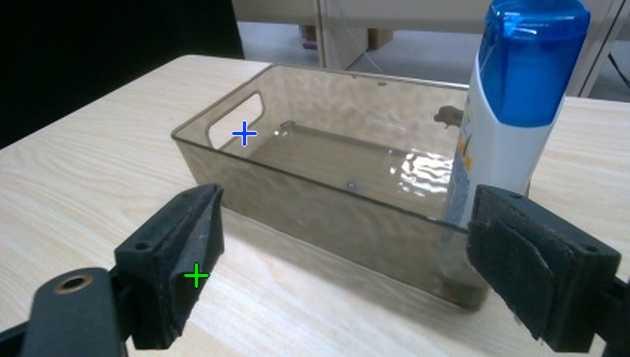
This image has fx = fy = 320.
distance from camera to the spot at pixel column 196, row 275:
7.8 cm
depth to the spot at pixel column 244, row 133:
34.6 cm
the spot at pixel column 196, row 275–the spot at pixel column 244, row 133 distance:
28.2 cm
